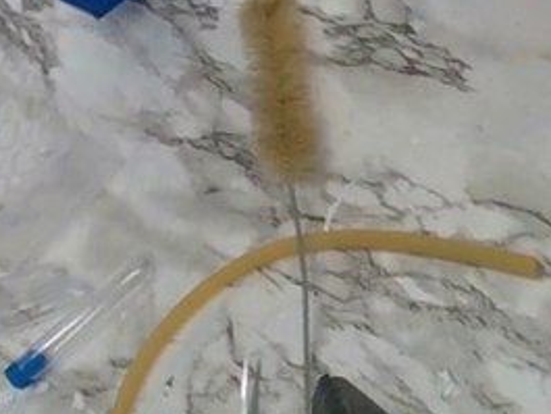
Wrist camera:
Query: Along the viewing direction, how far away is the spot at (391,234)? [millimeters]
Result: 358 millimeters.
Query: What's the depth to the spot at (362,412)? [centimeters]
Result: Around 12.0 centimeters.
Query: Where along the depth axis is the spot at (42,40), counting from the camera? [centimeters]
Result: 46.1 centimeters, roughly.
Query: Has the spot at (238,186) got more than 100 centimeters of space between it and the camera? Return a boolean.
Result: false
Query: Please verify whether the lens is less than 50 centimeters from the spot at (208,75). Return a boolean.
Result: true
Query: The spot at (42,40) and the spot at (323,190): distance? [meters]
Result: Roughly 0.180 meters in a straight line.
